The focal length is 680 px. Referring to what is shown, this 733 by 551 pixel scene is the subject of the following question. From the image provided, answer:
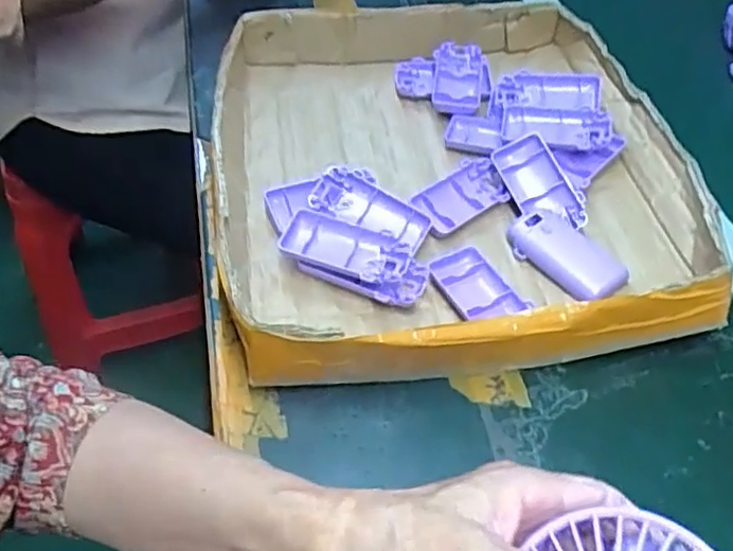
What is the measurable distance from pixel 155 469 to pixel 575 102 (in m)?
0.54

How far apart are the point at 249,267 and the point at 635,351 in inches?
11.48

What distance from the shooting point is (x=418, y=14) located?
0.72 metres

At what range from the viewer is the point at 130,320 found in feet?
4.17

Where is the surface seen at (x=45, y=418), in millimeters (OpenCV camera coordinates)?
(-157, 70, 337)

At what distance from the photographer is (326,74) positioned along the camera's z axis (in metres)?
0.73

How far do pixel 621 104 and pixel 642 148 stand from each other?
7.1cm

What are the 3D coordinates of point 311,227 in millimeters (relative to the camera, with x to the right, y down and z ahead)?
(-42, -37, 530)

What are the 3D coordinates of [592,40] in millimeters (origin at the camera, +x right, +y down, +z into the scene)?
(230, -239, 694)

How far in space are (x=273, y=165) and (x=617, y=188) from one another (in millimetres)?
302

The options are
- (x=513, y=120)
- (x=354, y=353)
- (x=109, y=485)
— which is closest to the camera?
(x=109, y=485)

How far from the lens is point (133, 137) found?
35.53 inches

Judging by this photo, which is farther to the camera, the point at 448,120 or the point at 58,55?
the point at 58,55

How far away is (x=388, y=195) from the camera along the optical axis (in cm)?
55.3

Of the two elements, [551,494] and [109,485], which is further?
[109,485]

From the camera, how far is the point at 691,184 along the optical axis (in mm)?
551

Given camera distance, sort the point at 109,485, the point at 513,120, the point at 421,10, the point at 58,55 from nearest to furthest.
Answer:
the point at 109,485 → the point at 513,120 → the point at 421,10 → the point at 58,55

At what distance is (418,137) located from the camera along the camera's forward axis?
66.1cm

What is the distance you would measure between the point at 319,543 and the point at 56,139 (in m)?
0.81

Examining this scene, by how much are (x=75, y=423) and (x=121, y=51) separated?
2.209 ft

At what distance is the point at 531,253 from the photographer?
1.779 feet

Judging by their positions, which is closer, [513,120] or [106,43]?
[513,120]

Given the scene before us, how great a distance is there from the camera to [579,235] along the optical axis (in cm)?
53.2
